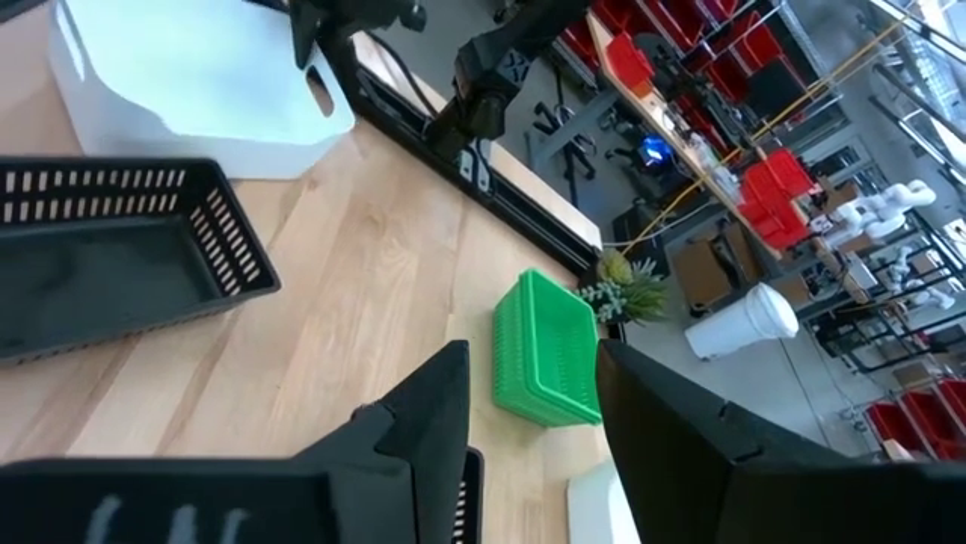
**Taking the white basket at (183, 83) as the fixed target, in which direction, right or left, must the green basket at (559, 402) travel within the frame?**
left

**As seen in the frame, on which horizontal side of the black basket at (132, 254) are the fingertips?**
right

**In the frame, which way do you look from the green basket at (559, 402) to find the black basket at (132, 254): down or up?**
up

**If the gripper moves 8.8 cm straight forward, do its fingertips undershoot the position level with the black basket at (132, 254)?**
yep

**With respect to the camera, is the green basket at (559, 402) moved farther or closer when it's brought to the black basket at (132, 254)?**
closer

